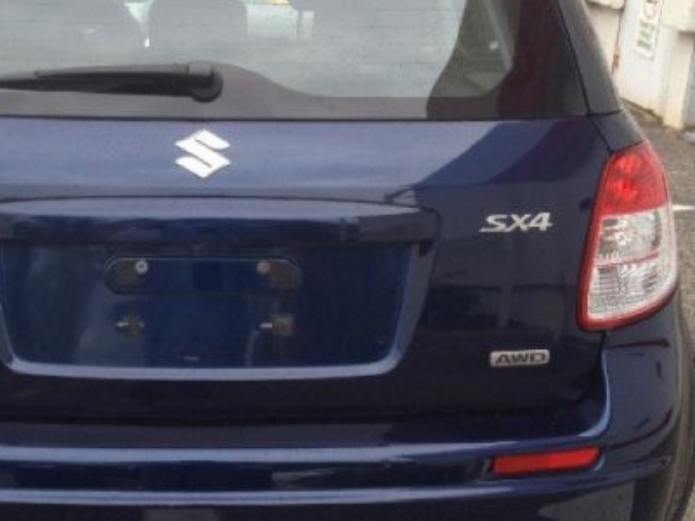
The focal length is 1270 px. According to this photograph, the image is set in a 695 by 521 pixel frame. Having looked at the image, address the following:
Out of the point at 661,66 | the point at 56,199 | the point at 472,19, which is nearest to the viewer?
the point at 56,199

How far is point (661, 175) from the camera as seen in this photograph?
2373 millimetres

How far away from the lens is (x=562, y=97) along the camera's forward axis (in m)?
2.28

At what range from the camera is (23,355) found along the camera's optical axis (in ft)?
6.65

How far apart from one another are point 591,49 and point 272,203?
0.70 metres

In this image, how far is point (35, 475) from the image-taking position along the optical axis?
201cm

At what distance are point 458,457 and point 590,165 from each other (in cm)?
55

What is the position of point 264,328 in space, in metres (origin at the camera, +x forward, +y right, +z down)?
(2.08, -0.14, 0.11)

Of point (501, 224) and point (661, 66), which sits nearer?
point (501, 224)

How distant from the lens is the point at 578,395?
2230mm

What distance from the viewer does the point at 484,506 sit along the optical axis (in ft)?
6.97

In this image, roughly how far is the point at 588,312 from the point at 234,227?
2.08 ft

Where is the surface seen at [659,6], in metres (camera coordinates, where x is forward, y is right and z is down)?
(8.70, 2.08, -1.71)

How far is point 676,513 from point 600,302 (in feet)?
1.53

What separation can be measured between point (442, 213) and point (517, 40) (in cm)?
41

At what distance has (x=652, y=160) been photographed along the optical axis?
7.75 feet

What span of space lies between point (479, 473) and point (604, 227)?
0.47 metres

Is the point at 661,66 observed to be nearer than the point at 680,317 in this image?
No

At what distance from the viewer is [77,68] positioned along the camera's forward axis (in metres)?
2.13

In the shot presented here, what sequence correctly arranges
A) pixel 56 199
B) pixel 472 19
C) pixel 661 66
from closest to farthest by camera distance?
pixel 56 199 → pixel 472 19 → pixel 661 66

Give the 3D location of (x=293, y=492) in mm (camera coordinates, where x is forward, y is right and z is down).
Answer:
(2070, -88, 379)

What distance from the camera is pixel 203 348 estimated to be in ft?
6.77
